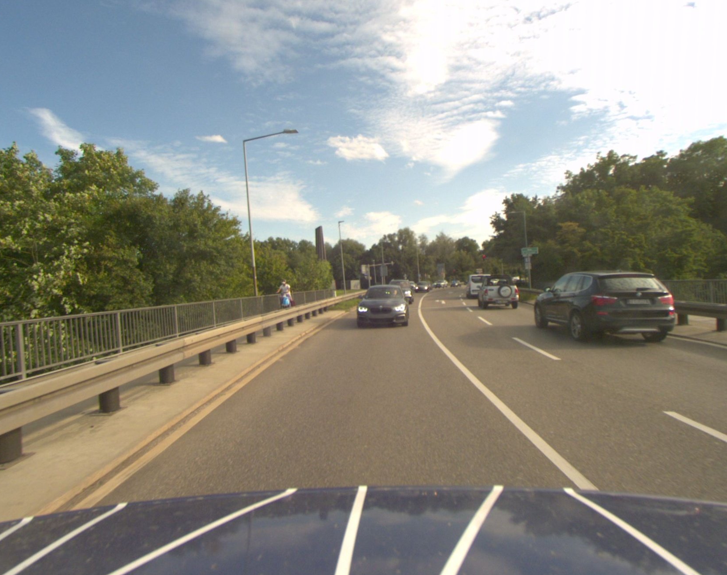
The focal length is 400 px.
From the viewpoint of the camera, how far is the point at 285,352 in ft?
32.2

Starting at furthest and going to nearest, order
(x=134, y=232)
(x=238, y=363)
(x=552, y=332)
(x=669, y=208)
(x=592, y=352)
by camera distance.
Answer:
(x=669, y=208), (x=134, y=232), (x=552, y=332), (x=592, y=352), (x=238, y=363)

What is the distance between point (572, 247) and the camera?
34.7 metres

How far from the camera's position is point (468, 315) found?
59.8 ft

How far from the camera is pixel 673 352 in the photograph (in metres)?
8.52

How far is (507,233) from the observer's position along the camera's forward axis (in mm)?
52728

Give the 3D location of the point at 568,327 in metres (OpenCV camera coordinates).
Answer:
(5.07, 0.99, 9.92)

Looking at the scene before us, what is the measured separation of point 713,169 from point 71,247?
72.2m

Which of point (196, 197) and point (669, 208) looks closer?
point (196, 197)

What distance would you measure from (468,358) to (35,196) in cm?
1618

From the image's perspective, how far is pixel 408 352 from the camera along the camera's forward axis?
9.30 m

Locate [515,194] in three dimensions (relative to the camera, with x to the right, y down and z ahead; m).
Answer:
(22.04, -13.55, 58.34)

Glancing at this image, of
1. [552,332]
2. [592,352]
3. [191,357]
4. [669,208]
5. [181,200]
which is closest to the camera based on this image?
[191,357]

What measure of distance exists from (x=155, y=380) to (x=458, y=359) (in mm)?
5699

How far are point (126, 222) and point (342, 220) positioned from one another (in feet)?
96.1

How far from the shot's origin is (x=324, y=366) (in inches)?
318

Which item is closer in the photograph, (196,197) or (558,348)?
(558,348)

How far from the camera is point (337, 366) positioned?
26.6 ft

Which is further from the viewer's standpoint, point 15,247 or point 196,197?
point 196,197

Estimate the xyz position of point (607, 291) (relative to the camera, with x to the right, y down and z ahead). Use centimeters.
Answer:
(510, 9, 842)

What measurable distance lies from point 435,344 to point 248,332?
4.61 metres

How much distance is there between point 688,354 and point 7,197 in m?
21.3

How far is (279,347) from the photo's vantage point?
10132mm
